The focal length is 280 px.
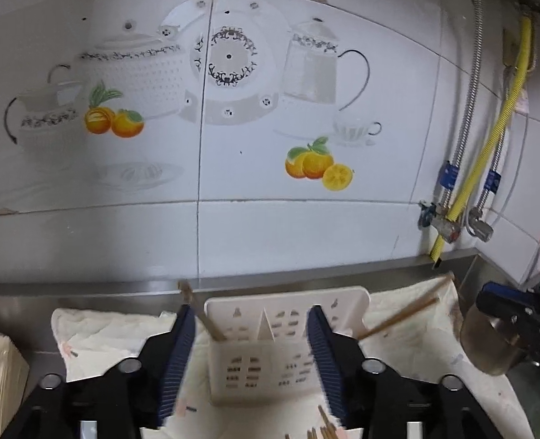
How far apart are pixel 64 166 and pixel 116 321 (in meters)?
0.195

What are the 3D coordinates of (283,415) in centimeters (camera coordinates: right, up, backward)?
(2.1, -25.0, -29.5)

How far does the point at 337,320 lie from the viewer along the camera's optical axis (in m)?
0.347

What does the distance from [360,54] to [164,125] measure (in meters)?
0.246

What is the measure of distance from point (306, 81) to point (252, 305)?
25.9 cm

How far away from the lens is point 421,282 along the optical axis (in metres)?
0.492

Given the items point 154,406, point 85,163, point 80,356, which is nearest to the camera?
point 154,406

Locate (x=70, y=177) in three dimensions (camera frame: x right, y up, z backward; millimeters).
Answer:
(-218, 51, -248)

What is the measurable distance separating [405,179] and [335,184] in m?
0.132

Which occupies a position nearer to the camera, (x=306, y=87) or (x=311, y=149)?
(x=306, y=87)

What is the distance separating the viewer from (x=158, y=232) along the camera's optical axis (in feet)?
1.032

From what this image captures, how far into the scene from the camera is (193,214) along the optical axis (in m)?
0.319

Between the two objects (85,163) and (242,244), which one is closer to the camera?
(85,163)

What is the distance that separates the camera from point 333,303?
330 mm

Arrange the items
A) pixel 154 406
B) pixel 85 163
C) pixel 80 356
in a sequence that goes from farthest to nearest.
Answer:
1. pixel 80 356
2. pixel 85 163
3. pixel 154 406

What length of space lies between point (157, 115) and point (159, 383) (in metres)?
0.257

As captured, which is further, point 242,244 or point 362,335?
point 242,244

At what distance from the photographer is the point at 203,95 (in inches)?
10.33

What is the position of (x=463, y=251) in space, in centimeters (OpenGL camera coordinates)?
(46.0, -6.5, -54.4)

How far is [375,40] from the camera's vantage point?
0.284m

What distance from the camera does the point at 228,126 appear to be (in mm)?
287

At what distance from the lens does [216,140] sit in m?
0.290

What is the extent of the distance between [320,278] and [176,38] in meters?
0.358
